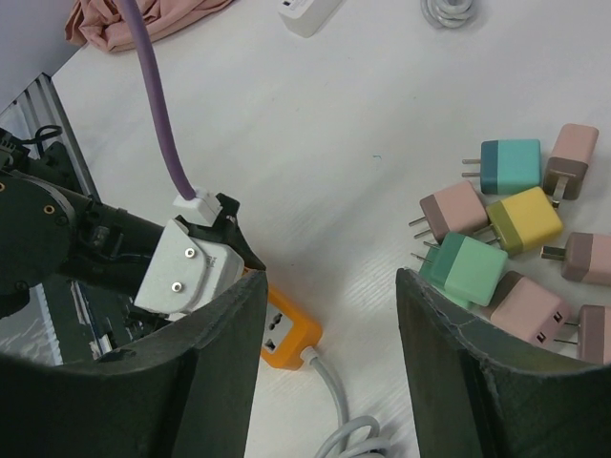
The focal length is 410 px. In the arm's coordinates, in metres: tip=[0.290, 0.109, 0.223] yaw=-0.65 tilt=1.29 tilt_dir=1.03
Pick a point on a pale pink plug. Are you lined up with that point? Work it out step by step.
Pale pink plug: pixel (528, 312)
Spot straight below the gripper: (428, 343)
Offset right in the picture ≈ 0.075 m
Offset up in the picture ≈ 0.013 m
Picture right, in the arm's axes = (cos(yaw), sin(yaw)) = (cos(-0.65), sin(-0.65)) = (0.796, -0.605)
Picture up, in the arm's axes = (-sin(yaw), cos(yaw)) = (0.605, 0.796)
Move = offset right * picture right + offset up * picture up = 0.075 * (0.796, -0.605) + 0.013 * (0.605, 0.796) = (0.068, -0.035) m
New position = tip + move = (0.290, 0.109) + (0.068, -0.035) = (0.358, 0.074) m
Distance to move = sqrt(0.068^2 + (-0.035)^2) = 0.076 m
Lined up (within 0.02 m)? 0.076 >= 0.02, so no
